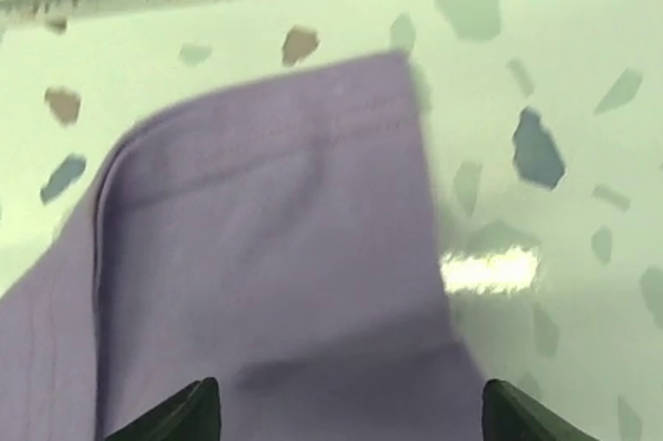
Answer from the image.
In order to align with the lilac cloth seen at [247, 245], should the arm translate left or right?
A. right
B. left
B
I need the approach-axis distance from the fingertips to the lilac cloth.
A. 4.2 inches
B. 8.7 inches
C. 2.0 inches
C
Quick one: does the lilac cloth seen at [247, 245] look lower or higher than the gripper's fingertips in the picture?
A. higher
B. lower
A
